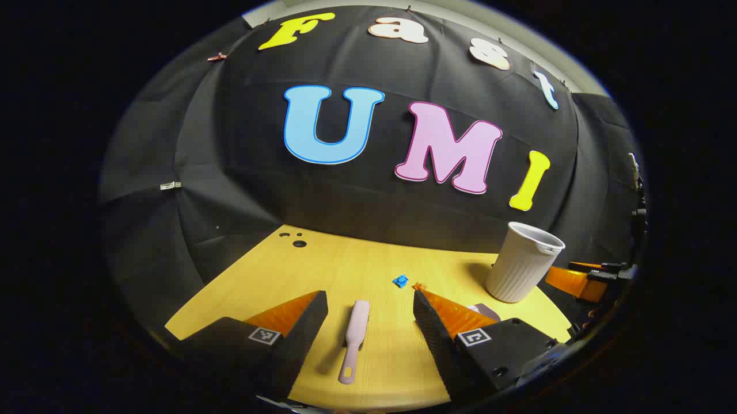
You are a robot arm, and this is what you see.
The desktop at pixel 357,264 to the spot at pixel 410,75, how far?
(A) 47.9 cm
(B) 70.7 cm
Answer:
B
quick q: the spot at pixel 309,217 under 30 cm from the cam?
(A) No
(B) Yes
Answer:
A
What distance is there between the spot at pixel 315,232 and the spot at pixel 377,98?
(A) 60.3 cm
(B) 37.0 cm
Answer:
A
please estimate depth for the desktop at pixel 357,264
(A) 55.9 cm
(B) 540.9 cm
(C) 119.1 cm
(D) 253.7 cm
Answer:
A
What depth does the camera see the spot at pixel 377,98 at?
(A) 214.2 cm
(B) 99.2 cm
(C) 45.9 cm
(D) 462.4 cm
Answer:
C
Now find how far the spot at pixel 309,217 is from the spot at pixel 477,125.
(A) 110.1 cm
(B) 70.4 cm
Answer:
B
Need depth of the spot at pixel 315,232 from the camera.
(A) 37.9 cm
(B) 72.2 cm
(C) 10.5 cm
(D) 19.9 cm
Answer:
B
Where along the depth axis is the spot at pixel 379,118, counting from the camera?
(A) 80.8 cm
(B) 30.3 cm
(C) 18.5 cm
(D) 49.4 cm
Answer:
D
